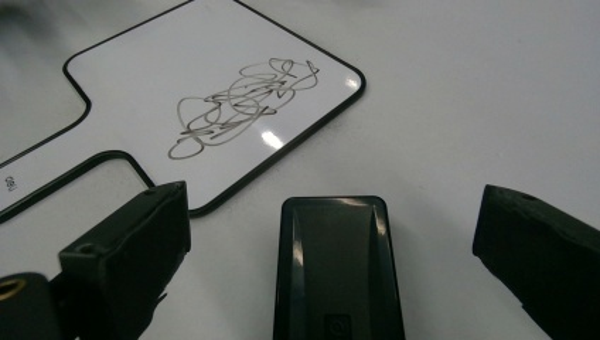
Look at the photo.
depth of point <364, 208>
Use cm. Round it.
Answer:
The camera is 14 cm from point <364, 208>.
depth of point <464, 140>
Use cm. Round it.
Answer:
The camera is 19 cm from point <464, 140>.
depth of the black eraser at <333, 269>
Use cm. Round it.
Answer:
The camera is 13 cm from the black eraser at <333, 269>.
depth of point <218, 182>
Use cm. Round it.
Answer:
The camera is 18 cm from point <218, 182>.
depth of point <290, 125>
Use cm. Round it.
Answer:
The camera is 20 cm from point <290, 125>.
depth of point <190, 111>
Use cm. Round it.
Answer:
The camera is 21 cm from point <190, 111>.
